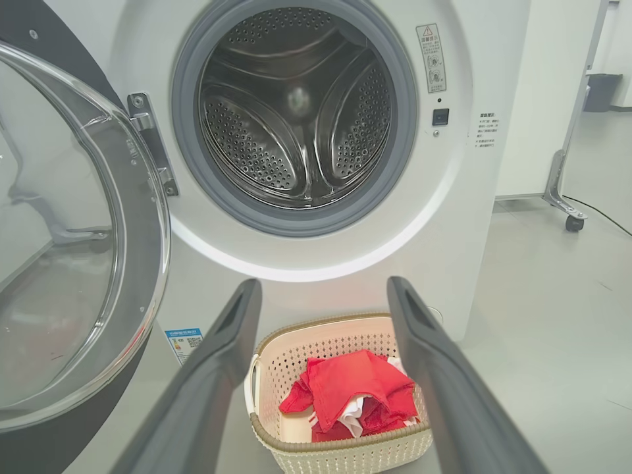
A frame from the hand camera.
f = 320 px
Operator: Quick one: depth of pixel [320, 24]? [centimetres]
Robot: About 40.1 centimetres
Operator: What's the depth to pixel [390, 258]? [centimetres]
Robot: About 46.2 centimetres
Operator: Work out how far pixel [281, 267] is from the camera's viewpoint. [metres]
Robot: About 0.462 metres
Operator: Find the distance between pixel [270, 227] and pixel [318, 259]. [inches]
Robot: About 3.3 inches
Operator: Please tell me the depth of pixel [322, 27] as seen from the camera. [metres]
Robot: About 0.405 metres
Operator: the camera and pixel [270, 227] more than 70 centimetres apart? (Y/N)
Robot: N
